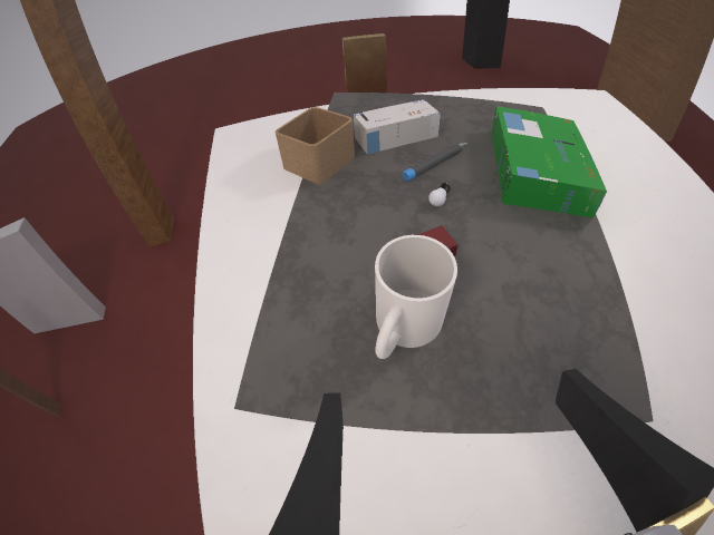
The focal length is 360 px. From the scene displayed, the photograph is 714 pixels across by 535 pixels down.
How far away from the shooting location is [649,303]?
0.365 metres

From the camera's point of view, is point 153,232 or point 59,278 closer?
point 59,278

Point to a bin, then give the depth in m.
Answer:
[318, 155], 0.483 m

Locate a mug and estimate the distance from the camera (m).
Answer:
(412, 278), 0.382 m

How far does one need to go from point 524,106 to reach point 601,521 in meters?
0.725

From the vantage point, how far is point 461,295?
1.296 feet

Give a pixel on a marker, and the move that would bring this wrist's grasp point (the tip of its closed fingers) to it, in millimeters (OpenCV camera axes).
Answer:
[432,162], offset (72, -209, 387)

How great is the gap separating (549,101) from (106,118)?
1.535 m

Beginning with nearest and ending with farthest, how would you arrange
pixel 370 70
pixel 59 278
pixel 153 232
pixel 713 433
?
pixel 713 433
pixel 59 278
pixel 370 70
pixel 153 232

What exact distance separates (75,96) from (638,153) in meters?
1.765

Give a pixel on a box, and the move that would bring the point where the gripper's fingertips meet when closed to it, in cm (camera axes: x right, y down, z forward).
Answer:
[544,164], offset (22.2, -19.6, 31.5)

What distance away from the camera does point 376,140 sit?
21.43 inches

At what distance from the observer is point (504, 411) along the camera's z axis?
313mm

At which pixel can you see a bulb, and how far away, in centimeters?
(438, 195), 46.3 centimeters

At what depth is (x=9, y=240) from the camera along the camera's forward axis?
947 mm

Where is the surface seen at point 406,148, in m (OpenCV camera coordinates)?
(0.080, -0.192, 0.565)

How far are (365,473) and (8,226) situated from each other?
5.116 ft

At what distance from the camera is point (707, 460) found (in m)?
0.234

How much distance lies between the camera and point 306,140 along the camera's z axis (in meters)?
0.564

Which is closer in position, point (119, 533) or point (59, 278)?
point (119, 533)

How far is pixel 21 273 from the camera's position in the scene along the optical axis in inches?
42.77

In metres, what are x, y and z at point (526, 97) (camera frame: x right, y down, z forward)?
(0.370, -0.373, 0.681)
